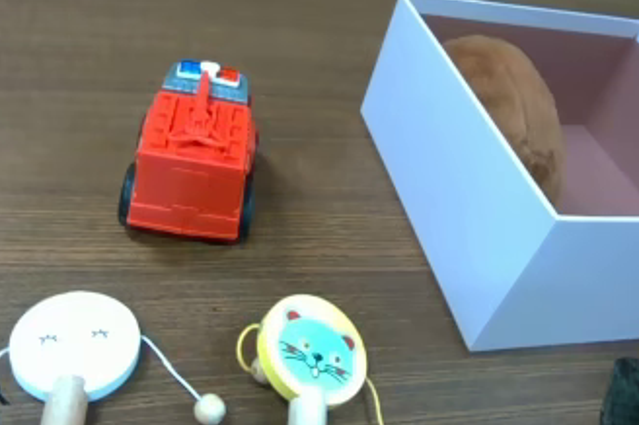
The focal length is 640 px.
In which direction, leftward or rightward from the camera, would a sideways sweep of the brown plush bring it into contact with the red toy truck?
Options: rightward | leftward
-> leftward
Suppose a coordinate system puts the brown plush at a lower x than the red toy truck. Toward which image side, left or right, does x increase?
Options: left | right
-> left
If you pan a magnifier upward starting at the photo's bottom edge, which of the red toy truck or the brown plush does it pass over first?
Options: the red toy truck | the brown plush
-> the red toy truck
